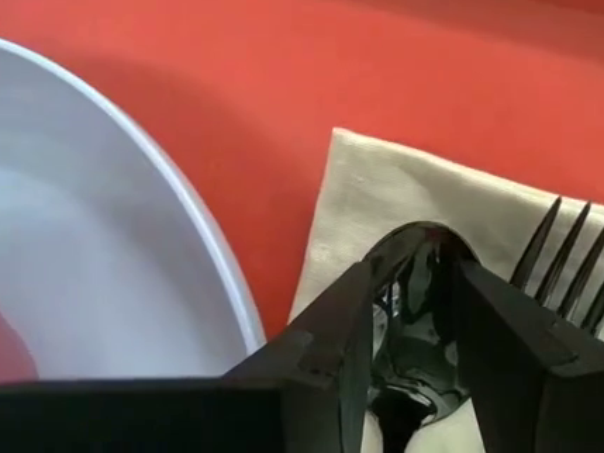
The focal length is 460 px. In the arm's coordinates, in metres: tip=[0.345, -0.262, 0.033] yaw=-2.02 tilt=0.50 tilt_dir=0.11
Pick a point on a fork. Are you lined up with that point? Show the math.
Fork: pixel (596, 259)
Where the gripper would land: (407, 279)
Gap right in the image ≈ 0.044 m
Gap up in the image ≈ 0.005 m
Image right, in the arm's axes = (cos(yaw), sin(yaw)) = (cos(-2.02), sin(-2.02)) = (-0.434, -0.901)
Image up, in the arm's axes = (-sin(yaw), cos(yaw)) = (0.901, -0.434)
Move = gap right * image right + gap up * image up = 0.044 * (-0.434, -0.901) + 0.005 * (0.901, -0.434) = (-0.015, -0.042) m
Goal = tip + move = (0.345, -0.262) + (-0.015, -0.042) = (0.330, -0.304) m
Length of the move = sqrt((-0.015)^2 + (-0.042)^2) = 0.045 m
Lined up (within 0.02 m)? 0.045 >= 0.02, so no
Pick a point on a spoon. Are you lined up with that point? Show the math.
Spoon: pixel (404, 334)
Where the gripper would land: (407, 279)
Gap right in the image ≈ -0.002 m
Gap up in the image ≈ -0.014 m
Image right, in the arm's axes = (cos(yaw), sin(yaw)) = (cos(-2.02), sin(-2.02)) = (-0.434, -0.901)
Image up, in the arm's axes = (-sin(yaw), cos(yaw)) = (0.901, -0.434)
Move = gap right * image right + gap up * image up = -0.002 * (-0.434, -0.901) + (-0.014) * (0.901, -0.434) = (-0.012, 0.008) m
Goal = tip + move = (0.345, -0.262) + (-0.012, 0.008) = (0.333, -0.254) m
Length of the move = sqrt((-0.012)^2 + 0.008^2) = 0.014 m
Lined up (within 0.02 m)? 0.014 < 0.02, so yes
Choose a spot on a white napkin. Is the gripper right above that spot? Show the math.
White napkin: pixel (373, 214)
Where the gripper would land: (407, 279)
Gap right in the image ≈ -0.012 m
Gap up in the image ≈ 0.016 m
Image right, in the arm's axes = (cos(yaw), sin(yaw)) = (cos(-2.02), sin(-2.02)) = (-0.434, -0.901)
Image up, in the arm's axes = (-sin(yaw), cos(yaw)) = (0.901, -0.434)
Move = gap right * image right + gap up * image up = -0.012 * (-0.434, -0.901) + 0.016 * (0.901, -0.434) = (0.020, 0.004) m
Goal = tip + move = (0.345, -0.262) + (0.020, 0.004) = (0.365, -0.258) m
Length of the move = sqrt(0.020^2 + 0.004^2) = 0.02040 m
Lined up (within 0.02 m)? 0.02040 >= 0.02, so no
